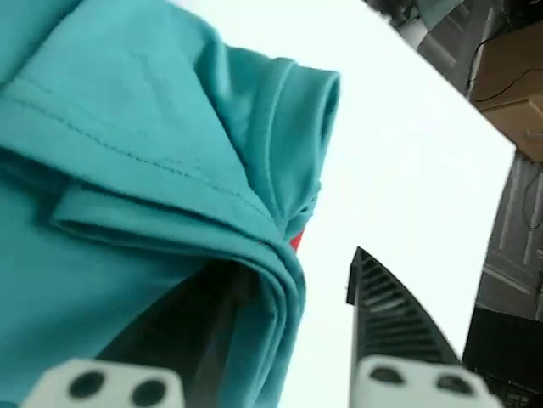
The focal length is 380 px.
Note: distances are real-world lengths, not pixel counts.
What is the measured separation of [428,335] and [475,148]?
1.108ft

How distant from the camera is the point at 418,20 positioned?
1103 millimetres

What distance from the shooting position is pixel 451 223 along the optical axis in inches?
14.15

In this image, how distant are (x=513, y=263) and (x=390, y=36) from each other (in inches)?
68.86

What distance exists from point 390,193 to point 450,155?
85 mm

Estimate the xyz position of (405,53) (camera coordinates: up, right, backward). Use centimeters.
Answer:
(12.8, 10.6, -32.6)

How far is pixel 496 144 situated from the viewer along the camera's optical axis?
39.6 cm

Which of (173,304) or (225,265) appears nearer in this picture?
(173,304)

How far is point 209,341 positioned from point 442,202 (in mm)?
312

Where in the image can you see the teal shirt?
[153, 153]

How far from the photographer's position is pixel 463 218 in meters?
0.368

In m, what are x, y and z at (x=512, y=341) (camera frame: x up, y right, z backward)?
(-0.415, 0.705, -1.164)

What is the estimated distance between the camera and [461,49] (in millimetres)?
1464

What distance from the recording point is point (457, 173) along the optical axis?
0.363 m

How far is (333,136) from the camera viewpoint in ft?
0.944

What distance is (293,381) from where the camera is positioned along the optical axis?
26.9cm

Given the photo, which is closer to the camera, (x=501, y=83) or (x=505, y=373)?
(x=505, y=373)

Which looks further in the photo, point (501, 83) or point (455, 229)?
point (501, 83)
